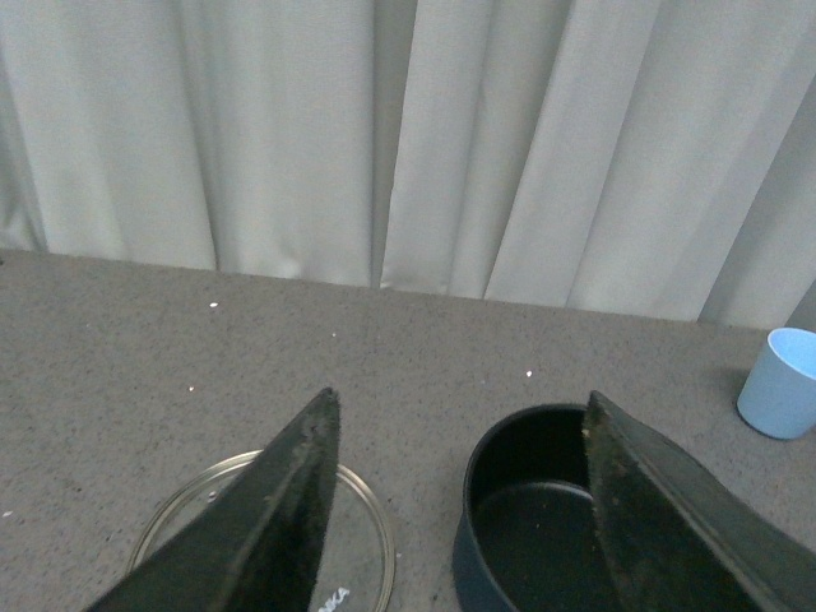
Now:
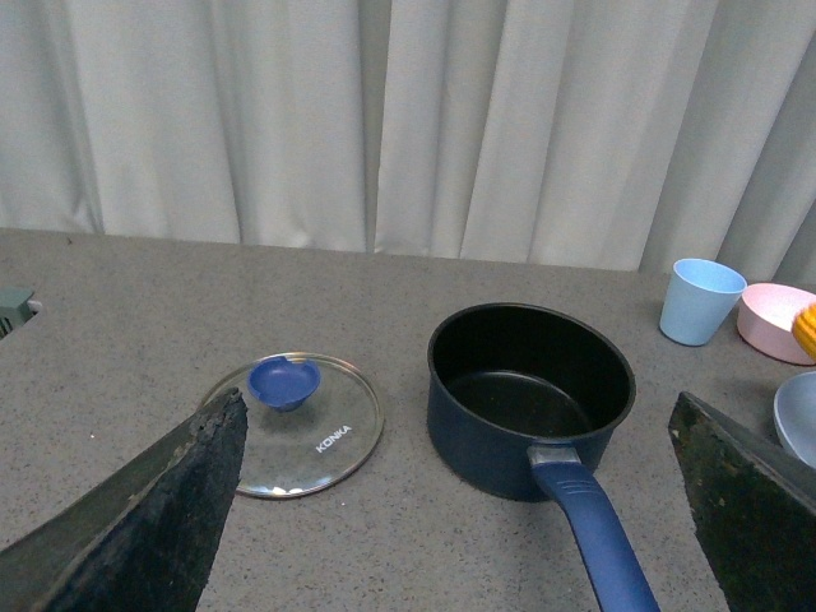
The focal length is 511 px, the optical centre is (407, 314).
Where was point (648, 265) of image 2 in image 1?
[708, 313]
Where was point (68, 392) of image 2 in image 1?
out of view
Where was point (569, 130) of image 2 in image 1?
[636, 152]
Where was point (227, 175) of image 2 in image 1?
[199, 188]
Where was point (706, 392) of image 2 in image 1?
[812, 515]
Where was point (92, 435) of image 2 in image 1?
out of view
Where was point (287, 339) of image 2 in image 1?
[267, 422]
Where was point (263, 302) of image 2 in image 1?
[238, 361]
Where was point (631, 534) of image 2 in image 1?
out of view
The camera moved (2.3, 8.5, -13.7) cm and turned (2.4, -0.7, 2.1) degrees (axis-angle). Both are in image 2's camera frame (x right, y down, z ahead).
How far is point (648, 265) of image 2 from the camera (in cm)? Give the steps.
Match in image 1: (708, 313)
Lens distortion: small
Corrected for the turn = (708, 313) rotated by (-2.4, 0.7, -2.1) degrees = (717, 323)
Disparity in x = 717 - 648 = 69 px
Pixels from centre = 717 - 407 = 310 px
Depth = (focal length * move right - pixels from centre * move ahead) / disparity = (511 * 2.3 - 310 * (-13.7)) / 69 = (1175.3 - (-4247)) / 69 = 5422.3 / 69 = 78.6 cm
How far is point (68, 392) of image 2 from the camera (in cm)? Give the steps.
Match in image 1: out of view, so can't triangulate
Depth: about 47.7 cm
